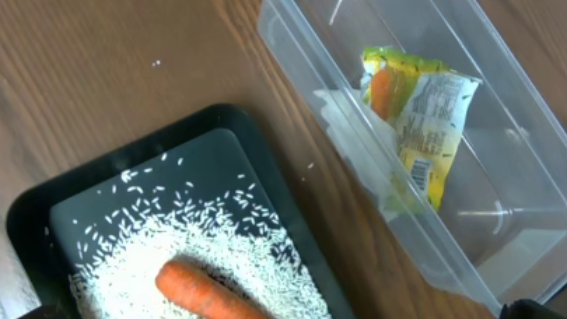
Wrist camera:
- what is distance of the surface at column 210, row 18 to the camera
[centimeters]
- Depth: 40.4 centimeters.
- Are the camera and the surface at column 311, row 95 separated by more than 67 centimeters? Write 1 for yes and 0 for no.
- 0
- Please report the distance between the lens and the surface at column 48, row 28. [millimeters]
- Close to 373 millimeters.
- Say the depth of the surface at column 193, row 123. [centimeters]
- I'd say 36.6 centimeters.
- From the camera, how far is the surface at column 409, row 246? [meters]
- Roughly 0.381 meters from the viewpoint.
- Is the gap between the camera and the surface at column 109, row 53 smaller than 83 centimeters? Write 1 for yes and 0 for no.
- 1
